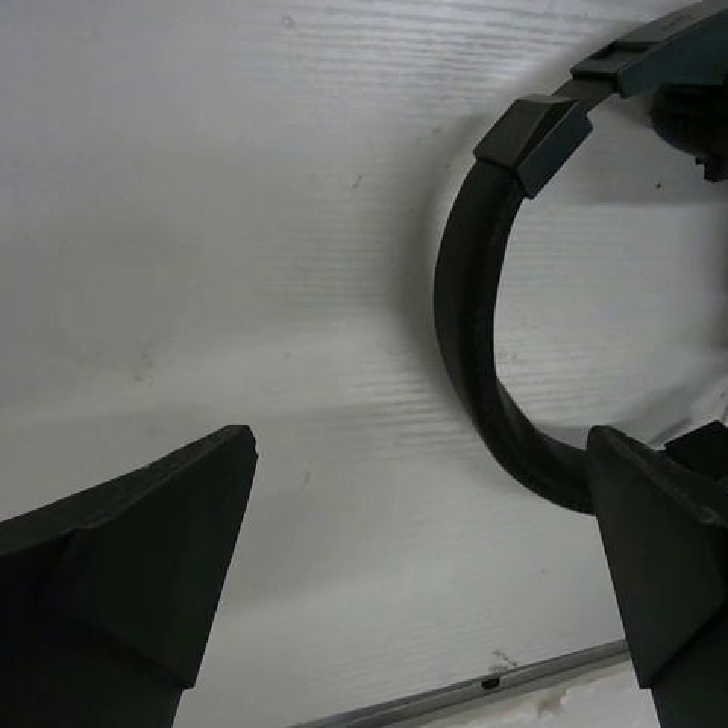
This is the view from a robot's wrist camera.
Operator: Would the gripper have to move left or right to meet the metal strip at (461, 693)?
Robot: Right
